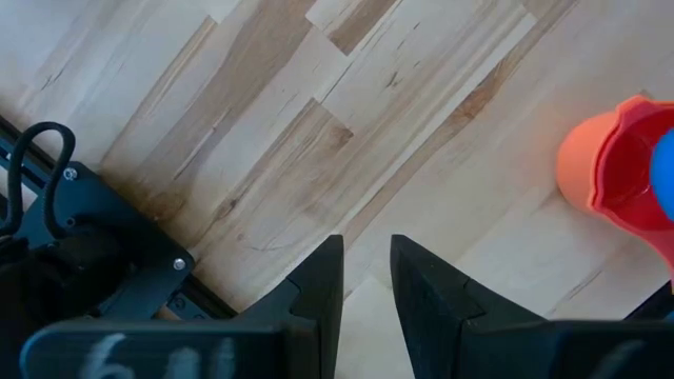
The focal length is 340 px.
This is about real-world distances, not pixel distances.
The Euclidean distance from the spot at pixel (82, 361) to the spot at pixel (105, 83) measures 30.0 cm.
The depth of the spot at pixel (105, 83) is 26.9 cm.
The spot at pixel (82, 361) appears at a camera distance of 3.6 cm.
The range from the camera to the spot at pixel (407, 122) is 26.5 cm.
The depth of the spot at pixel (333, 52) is 25.9 cm.
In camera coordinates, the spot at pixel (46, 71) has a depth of 26.9 cm.
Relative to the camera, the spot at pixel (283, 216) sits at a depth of 28.1 cm.
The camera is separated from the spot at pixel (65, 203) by 25.8 cm.
